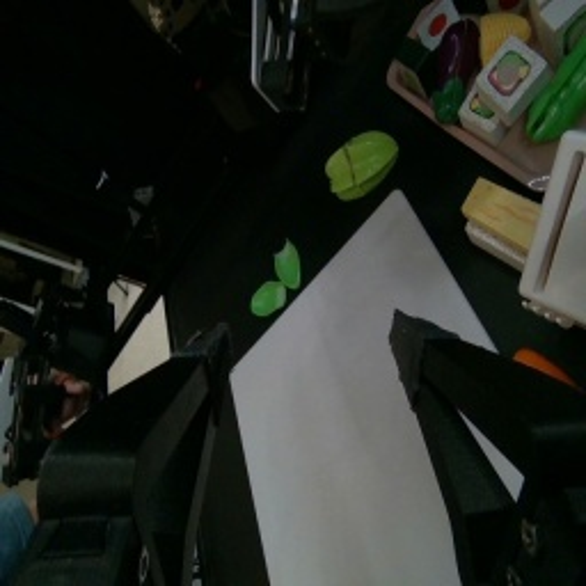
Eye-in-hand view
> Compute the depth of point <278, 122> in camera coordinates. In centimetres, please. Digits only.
53.6
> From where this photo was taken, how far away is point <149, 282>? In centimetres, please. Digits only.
63.3
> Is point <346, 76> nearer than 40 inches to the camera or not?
yes
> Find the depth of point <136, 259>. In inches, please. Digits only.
25.1
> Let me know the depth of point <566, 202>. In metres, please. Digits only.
0.210
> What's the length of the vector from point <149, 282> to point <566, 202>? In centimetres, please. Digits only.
59.2
